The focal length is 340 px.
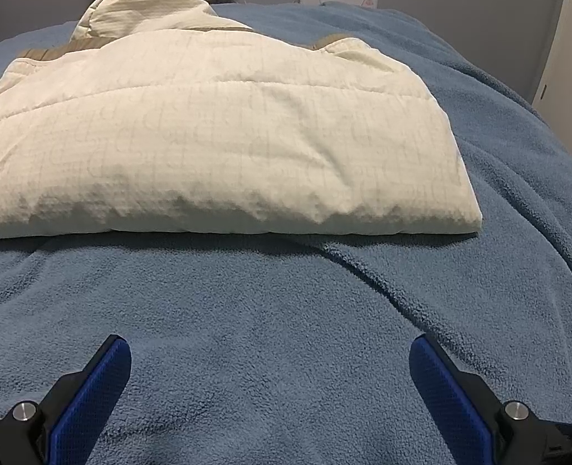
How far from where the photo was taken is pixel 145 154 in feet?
0.69

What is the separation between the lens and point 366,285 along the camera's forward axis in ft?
0.70

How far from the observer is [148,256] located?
218 millimetres

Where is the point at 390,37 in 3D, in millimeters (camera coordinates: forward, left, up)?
(541, -194, 360)

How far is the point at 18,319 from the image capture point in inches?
6.67

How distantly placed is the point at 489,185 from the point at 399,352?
0.651ft

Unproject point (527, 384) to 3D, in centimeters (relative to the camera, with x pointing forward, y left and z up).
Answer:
(15.8, -15.0, -9.2)

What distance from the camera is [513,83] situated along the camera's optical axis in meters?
1.78

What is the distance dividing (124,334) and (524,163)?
0.41 metres

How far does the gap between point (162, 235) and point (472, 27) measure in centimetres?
212.7

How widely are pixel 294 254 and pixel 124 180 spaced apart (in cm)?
12.4

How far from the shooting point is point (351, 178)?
8.94 inches

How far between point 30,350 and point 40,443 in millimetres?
142

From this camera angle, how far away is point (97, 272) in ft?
0.67

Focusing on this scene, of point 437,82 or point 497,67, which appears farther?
point 497,67

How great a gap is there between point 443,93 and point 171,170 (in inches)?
14.53

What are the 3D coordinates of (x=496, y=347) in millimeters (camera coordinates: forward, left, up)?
(178, -133, -70)

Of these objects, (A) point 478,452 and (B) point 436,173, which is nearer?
(A) point 478,452

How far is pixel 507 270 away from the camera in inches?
8.63

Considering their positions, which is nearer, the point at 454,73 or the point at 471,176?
the point at 471,176

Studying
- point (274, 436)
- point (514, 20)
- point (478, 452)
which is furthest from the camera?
point (514, 20)

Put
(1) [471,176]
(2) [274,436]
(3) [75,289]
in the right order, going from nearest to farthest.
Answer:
(2) [274,436] < (3) [75,289] < (1) [471,176]

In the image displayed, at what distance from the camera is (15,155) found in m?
0.20
